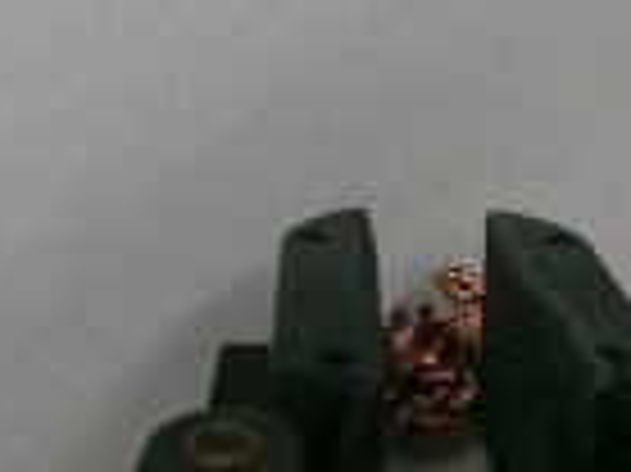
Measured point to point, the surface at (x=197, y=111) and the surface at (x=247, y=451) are 6.6 cm apart.
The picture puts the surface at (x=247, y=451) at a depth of 7.0 cm.
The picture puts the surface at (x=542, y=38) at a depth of 13.4 cm.
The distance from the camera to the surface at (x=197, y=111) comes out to 12.7 cm.
